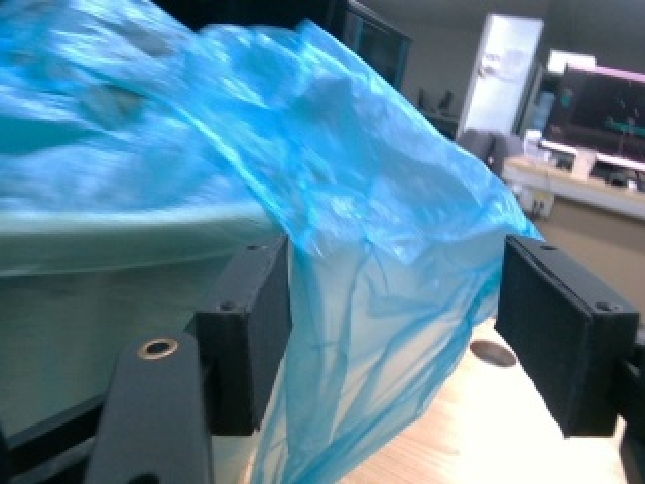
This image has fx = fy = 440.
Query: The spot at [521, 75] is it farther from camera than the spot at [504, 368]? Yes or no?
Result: yes
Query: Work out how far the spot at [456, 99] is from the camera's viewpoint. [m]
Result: 5.3
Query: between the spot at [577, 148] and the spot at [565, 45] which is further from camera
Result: spot at [565, 45]
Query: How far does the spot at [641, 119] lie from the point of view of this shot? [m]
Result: 1.6
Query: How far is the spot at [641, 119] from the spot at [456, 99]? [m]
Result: 4.0
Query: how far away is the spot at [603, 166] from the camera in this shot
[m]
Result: 1.6
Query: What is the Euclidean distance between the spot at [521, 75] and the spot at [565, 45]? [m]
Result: 0.5
